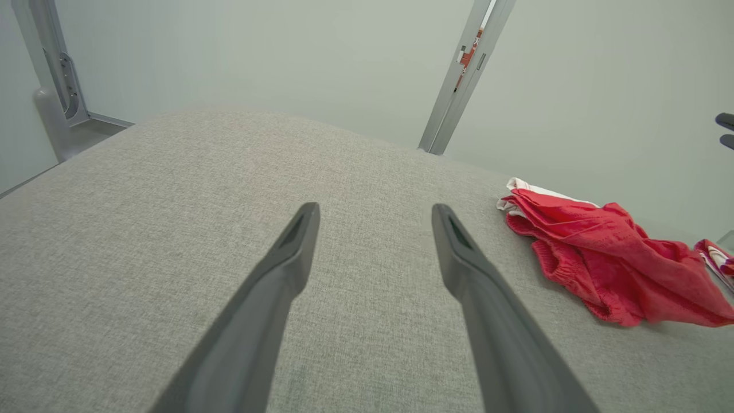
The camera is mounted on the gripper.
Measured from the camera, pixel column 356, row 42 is 64 centimeters away.
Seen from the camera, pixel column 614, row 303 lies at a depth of 23 centimeters.
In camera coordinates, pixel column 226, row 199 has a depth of 25 centimeters.
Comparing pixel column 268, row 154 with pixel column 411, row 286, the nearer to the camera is pixel column 411, row 286.
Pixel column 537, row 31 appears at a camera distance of 58 centimeters.
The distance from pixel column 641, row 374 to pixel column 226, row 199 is 38 centimeters.
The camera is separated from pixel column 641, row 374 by 21 centimeters.
